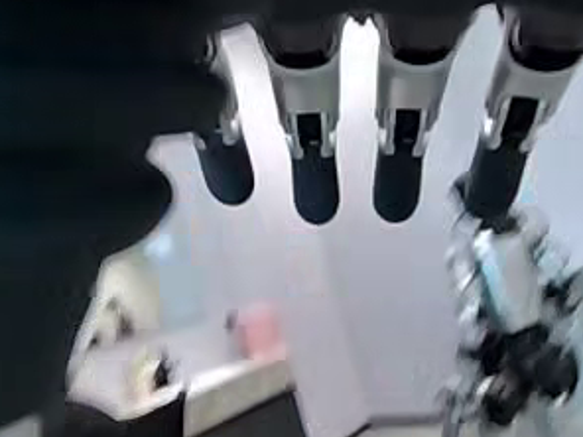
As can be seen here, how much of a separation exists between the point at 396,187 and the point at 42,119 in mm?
168

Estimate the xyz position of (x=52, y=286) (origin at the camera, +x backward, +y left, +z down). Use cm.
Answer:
(-7.2, 2.8, 0.8)

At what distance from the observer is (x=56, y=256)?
0.070 meters

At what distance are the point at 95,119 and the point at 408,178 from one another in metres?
0.160

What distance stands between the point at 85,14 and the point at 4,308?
3.3 centimetres

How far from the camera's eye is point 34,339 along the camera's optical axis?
0.075 meters

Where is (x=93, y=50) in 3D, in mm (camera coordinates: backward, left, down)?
(-63, 19, -16)

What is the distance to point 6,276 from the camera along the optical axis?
2.65 inches

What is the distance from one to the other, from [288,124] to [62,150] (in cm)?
10.1

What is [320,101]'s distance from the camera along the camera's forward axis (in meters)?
0.151

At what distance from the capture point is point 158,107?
7.2 cm

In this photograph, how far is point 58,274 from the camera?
72 mm

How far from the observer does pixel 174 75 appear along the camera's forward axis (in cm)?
7.1

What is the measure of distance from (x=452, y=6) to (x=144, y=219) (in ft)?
0.181

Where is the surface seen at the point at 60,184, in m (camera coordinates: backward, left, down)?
(-0.067, 0.024, -0.003)

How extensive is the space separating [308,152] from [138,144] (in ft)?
0.333

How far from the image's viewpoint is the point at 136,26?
0.213 ft

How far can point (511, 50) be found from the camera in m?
0.123
